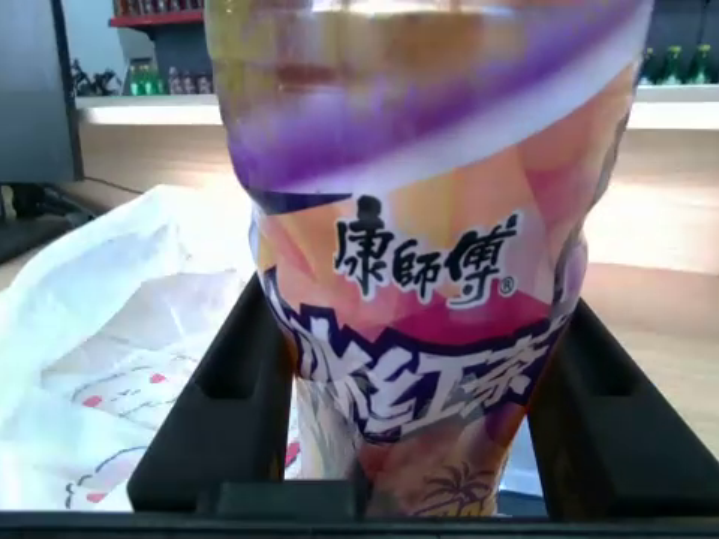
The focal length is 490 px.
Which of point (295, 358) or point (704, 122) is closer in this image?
point (295, 358)

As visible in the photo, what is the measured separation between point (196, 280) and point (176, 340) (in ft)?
0.22

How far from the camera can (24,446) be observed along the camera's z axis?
301 mm

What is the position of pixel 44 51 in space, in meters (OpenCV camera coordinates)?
(-0.332, -0.230, 0.515)

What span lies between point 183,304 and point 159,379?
0.10 meters

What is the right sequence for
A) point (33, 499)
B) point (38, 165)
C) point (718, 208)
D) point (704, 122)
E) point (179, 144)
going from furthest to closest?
point (179, 144) → point (38, 165) → point (718, 208) → point (704, 122) → point (33, 499)

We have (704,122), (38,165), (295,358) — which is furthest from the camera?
(38,165)

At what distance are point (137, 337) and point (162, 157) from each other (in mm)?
350

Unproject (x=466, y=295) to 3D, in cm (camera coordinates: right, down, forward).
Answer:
(1.5, 0.4, 7.0)

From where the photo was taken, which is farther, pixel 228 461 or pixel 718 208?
pixel 718 208

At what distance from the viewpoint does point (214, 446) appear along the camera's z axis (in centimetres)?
7.1

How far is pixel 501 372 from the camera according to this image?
3.19 inches

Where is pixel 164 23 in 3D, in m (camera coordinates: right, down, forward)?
(-0.780, -0.983, 1.944)

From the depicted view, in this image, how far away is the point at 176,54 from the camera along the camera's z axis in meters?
2.06

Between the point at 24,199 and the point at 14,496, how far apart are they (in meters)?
0.64

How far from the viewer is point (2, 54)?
1.739ft

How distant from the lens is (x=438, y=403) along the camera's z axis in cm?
8.2

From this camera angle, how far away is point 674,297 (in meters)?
0.43

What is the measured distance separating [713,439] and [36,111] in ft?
2.20

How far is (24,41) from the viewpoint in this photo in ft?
1.70

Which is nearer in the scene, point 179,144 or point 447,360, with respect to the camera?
point 447,360

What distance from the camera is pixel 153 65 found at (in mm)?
2124
